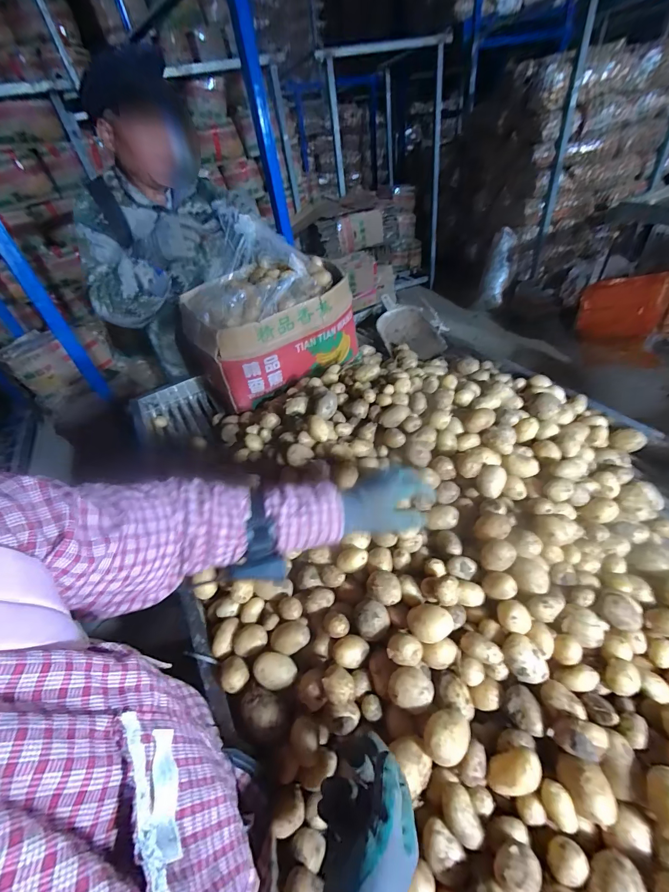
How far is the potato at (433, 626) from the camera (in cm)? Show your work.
Edges: (407, 623), (454, 623)
Physical size ≈ 6.7 cm
Apparent size = 454 - 407 = 47 px
Focal length ≈ 350 px
Distance from the camera = focal length * physical size / apparent size = 350 * 6.7 / 47 = 49.9 cm
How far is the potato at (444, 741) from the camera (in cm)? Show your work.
Edges: (447, 708), (447, 768)
Physical size ≈ 7.1 cm
Apparent size = 768 - 708 = 60 px
Distance from the camera = focal length * physical size / apparent size = 350 * 7.1 / 60 = 41.4 cm
